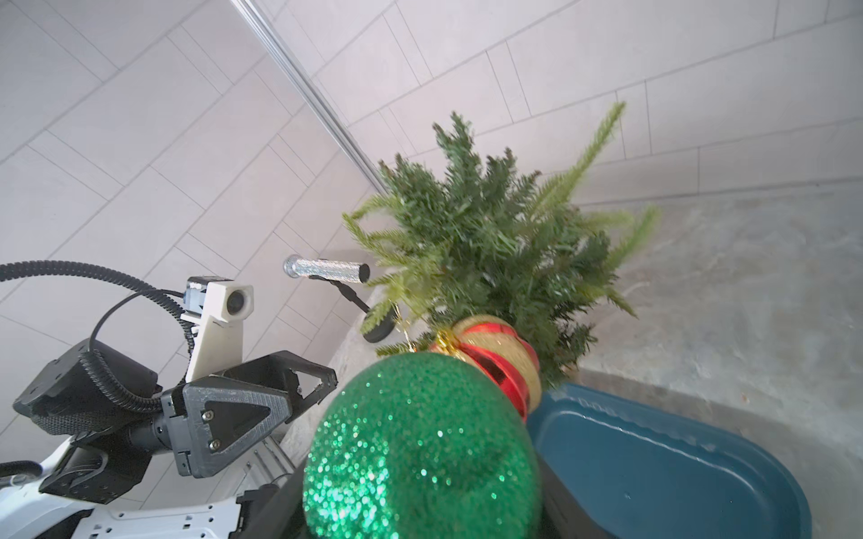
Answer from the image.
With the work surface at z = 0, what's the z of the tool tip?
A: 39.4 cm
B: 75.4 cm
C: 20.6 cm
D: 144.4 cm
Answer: A
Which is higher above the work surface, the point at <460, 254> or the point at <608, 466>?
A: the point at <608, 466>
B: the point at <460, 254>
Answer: B
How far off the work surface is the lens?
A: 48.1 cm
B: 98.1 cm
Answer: A
